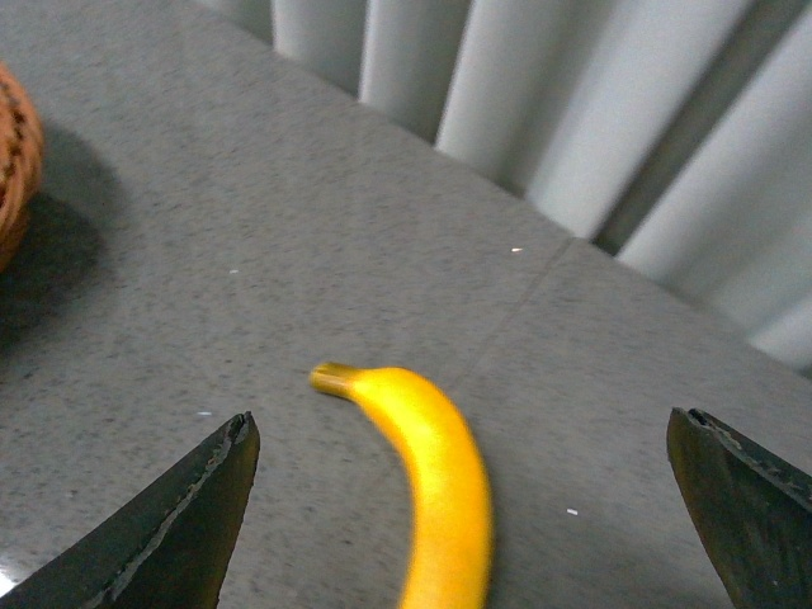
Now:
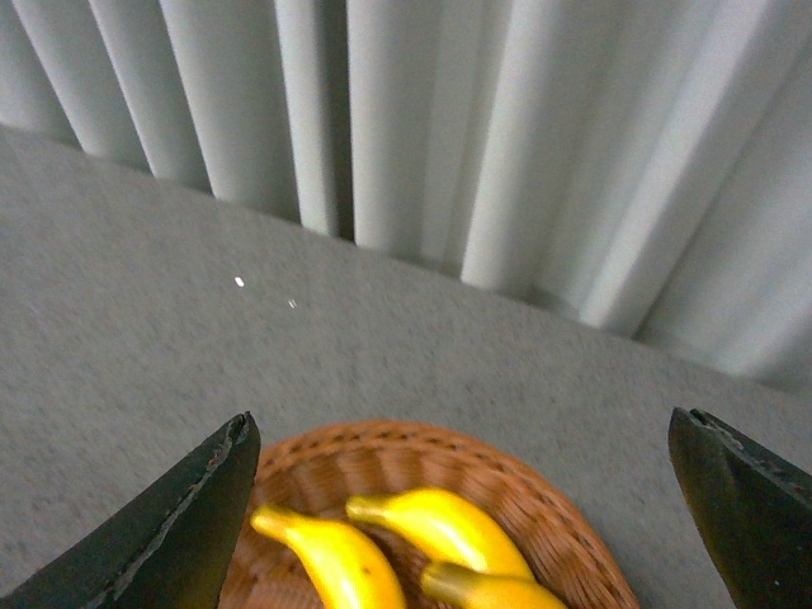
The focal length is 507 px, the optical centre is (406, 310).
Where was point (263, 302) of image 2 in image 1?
[515, 324]
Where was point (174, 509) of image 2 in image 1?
on the gripper
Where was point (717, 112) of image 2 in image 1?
out of view
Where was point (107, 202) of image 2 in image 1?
[304, 133]
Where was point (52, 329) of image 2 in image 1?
[250, 304]
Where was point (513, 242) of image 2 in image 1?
out of view
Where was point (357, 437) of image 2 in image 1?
out of view
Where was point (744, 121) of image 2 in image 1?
out of view
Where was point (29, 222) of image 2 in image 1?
[211, 141]
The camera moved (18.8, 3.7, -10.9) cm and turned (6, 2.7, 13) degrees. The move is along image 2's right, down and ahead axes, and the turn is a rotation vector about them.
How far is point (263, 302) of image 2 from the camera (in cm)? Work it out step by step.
Same point in image 1: (515, 324)
Lens distortion: small
Corrected for the turn = (515, 324) rotated by (-6, -2.7, -13) degrees = (497, 354)
Disparity in x = 497 − 263 = 234 px
Pixels from centre = 497 − 406 = 91 px
Depth = (focal length × move right − pixels from centre × move ahead) / disparity = (507 × 18.8 − 91 × (-10.9)) / 234 = (9531.6 − (-991.9)) / 234 = 10523.5 / 234 = 45.0 cm
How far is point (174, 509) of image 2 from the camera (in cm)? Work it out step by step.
Same point in image 1: it moves with the camera, so can't triangulate
Depth by eye ≈ 7.2 cm
